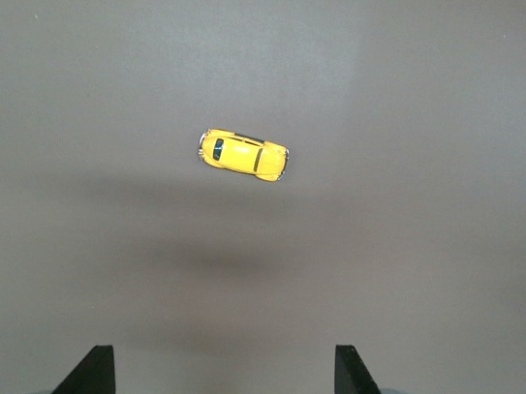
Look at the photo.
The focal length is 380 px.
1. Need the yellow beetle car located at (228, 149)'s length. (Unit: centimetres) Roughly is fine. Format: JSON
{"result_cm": 11}
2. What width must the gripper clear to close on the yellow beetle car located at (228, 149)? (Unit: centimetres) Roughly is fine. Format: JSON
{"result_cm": 4}
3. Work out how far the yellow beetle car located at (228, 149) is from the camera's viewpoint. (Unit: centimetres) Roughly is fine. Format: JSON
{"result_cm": 45}
